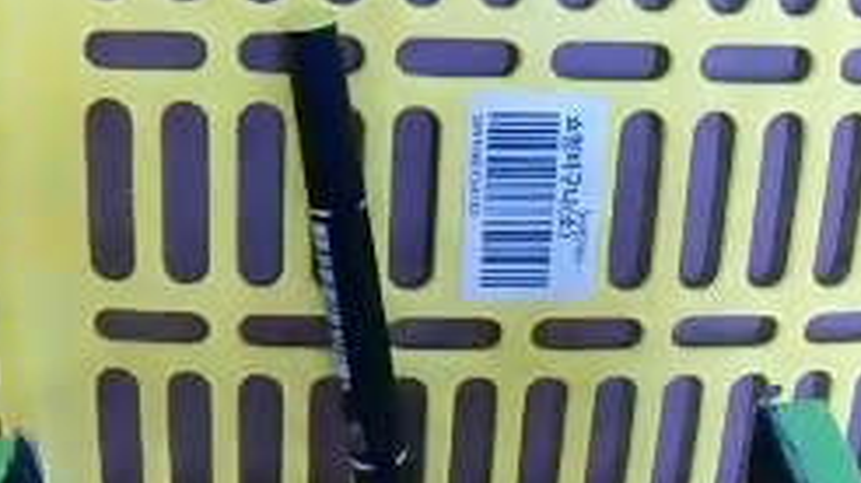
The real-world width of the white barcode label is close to 0.025 metres.
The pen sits 0.221 metres from the camera.
